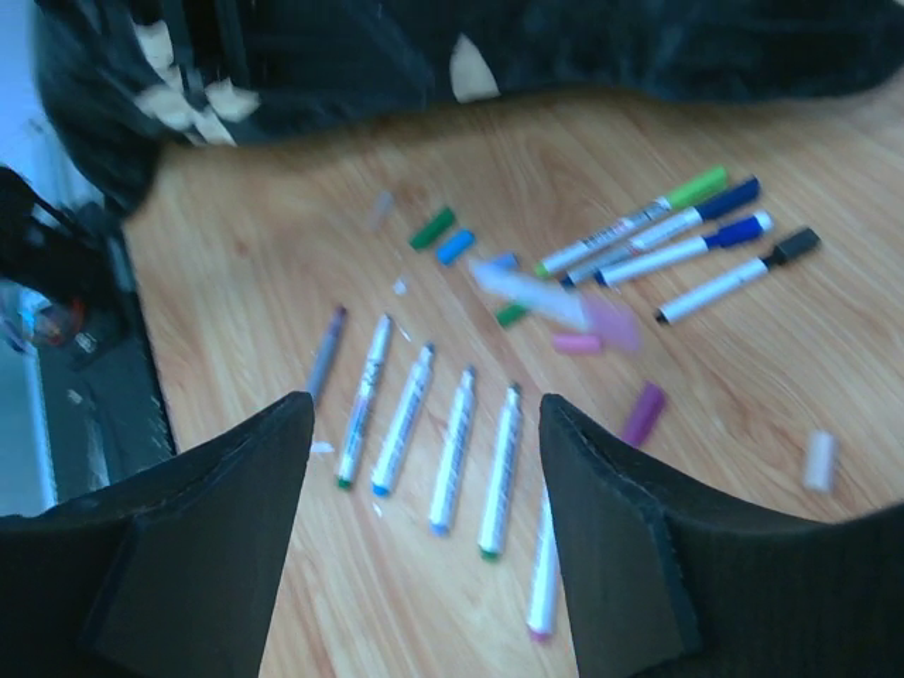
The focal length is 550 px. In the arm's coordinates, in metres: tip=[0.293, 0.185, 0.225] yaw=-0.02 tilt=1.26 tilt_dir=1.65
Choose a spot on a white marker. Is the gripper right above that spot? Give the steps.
White marker: at (397, 441)
Spot straight below the gripper: (540, 491)
Error right in the picture ≈ -0.094 m
Error up in the picture ≈ 0.035 m
Picture right, in the arm's axes = (cos(yaw), sin(yaw)) = (cos(-0.02), sin(-0.02)) = (1.000, -0.020)
Picture up, in the arm's axes = (-sin(yaw), cos(yaw)) = (0.020, 1.000)
Move = error right × picture right + error up × picture up = -0.094 × (1.000, -0.020) + 0.035 × (0.020, 1.000) = (-0.093, 0.037) m
Goal = tip + move = (0.293, 0.185) + (-0.093, 0.037) = (0.200, 0.222) m
Distance to move = √((-0.093)² + 0.037²) = 0.100 m
Lined up (within 0.02 m)? 0.100 ≥ 0.02, so no
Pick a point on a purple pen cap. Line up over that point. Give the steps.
Purple pen cap: at (613, 324)
Spot straight below the gripper: (540, 491)
Error right in the picture ≈ 0.055 m
Error up in the picture ≈ 0.105 m
Picture right, in the arm's axes = (cos(yaw), sin(yaw)) = (cos(-0.02), sin(-0.02)) = (1.000, -0.020)
Picture up, in the arm's axes = (-sin(yaw), cos(yaw)) = (0.020, 1.000)
Move = error right × picture right + error up × picture up = 0.055 × (1.000, -0.020) + 0.105 × (0.020, 1.000) = (0.057, 0.104) m
Goal = tip + move = (0.293, 0.185) + (0.057, 0.104) = (0.350, 0.289) m
Distance to move = √(0.057² + 0.104²) = 0.119 m
Lined up before the move (within 0.02 m)? 0.119 ≥ 0.02, so no
